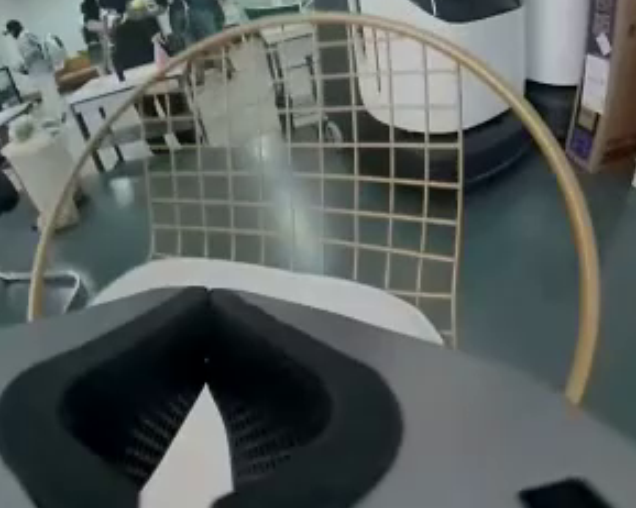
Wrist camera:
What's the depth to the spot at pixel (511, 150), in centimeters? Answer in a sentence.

Seen from the camera, the spot at pixel (511, 150) lies at a depth of 115.1 cm.

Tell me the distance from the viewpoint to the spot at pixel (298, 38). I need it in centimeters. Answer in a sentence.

The depth of the spot at pixel (298, 38) is 166.1 cm.

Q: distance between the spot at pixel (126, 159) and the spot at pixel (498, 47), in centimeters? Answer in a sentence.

Going straight from the spot at pixel (126, 159) to the spot at pixel (498, 47) covers 215.1 cm.

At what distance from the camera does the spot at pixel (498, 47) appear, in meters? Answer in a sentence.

Looking through the camera, the spot at pixel (498, 47) is about 0.938 m away.

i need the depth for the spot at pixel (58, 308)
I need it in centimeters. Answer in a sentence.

The spot at pixel (58, 308) is at a depth of 93.5 cm.

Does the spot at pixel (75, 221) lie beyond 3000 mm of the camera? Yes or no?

No.

